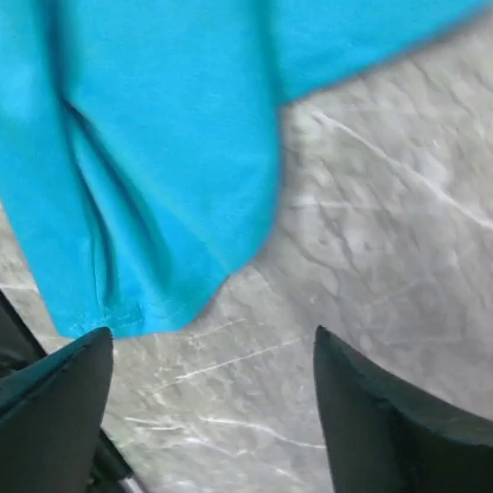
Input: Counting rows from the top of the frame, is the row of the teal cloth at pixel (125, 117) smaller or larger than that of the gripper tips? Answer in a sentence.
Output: The row number is smaller for the teal cloth at pixel (125, 117).
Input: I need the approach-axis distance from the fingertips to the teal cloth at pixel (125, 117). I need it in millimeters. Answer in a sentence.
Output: The axial distance from the jaws to the teal cloth at pixel (125, 117) is 94 mm.
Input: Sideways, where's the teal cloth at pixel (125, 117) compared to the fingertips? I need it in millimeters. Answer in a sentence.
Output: The side-to-side move that centers the gripper on the teal cloth at pixel (125, 117) is 38 mm left.
